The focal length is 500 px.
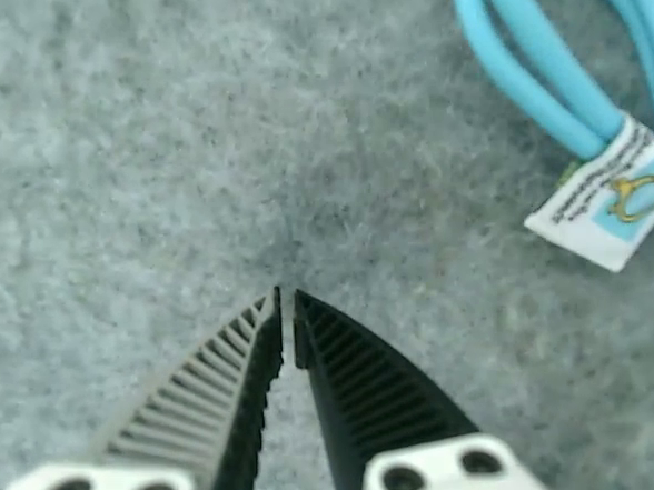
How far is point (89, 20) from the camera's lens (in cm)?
10.8

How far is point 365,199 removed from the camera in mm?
119

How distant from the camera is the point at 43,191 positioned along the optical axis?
0.392 feet

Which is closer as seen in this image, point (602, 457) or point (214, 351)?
point (214, 351)

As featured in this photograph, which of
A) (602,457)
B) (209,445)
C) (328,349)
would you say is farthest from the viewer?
(602,457)

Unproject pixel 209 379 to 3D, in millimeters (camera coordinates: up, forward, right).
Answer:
(-25, 94, -22)

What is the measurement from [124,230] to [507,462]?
0.316 feet

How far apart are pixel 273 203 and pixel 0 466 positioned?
110mm

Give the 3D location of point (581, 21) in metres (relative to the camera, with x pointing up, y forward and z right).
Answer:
(0.048, 0.108, 0.054)

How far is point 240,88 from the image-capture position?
0.11m

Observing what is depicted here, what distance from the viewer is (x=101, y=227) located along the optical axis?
12.2cm

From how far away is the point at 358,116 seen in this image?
0.11 m

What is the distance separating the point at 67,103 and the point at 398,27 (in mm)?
75

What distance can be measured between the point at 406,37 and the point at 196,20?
4.5cm

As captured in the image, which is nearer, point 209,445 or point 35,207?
point 209,445

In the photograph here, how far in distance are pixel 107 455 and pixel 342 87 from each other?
0.08 meters

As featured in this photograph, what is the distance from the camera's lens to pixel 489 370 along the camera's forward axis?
0.431ft

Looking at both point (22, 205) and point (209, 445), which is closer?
point (209, 445)

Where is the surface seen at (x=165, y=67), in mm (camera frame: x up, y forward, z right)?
(39, 111, -35)

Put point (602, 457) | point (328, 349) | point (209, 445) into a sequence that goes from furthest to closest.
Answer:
1. point (602, 457)
2. point (328, 349)
3. point (209, 445)

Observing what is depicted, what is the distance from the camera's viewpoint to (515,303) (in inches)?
4.95

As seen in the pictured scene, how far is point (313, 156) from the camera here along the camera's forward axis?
11.6 cm

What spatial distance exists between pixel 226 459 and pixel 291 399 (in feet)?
0.18
